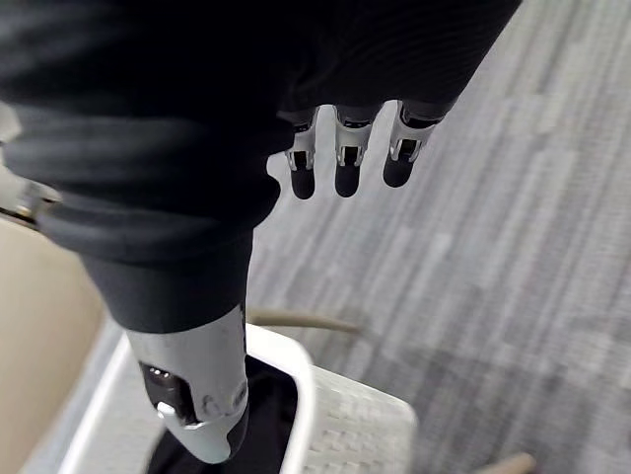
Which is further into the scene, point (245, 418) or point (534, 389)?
point (534, 389)

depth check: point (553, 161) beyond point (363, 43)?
yes

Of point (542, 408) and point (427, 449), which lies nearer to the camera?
point (542, 408)

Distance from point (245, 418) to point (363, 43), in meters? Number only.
0.10

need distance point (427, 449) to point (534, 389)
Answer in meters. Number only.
0.22

